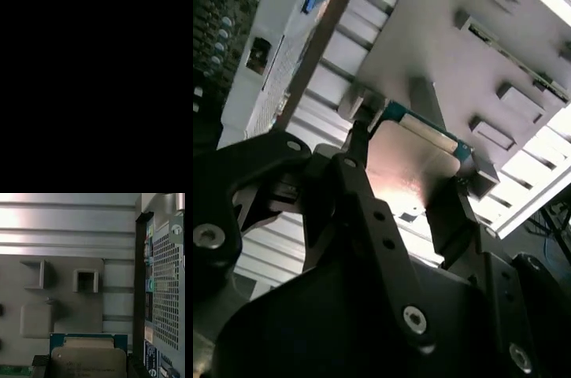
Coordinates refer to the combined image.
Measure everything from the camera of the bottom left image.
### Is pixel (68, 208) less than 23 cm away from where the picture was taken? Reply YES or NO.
NO.

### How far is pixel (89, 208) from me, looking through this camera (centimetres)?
38.7

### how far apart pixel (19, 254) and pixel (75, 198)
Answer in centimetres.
11.7

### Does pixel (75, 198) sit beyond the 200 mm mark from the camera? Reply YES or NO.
YES.

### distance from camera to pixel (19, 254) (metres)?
0.381

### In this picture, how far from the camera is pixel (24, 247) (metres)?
0.382

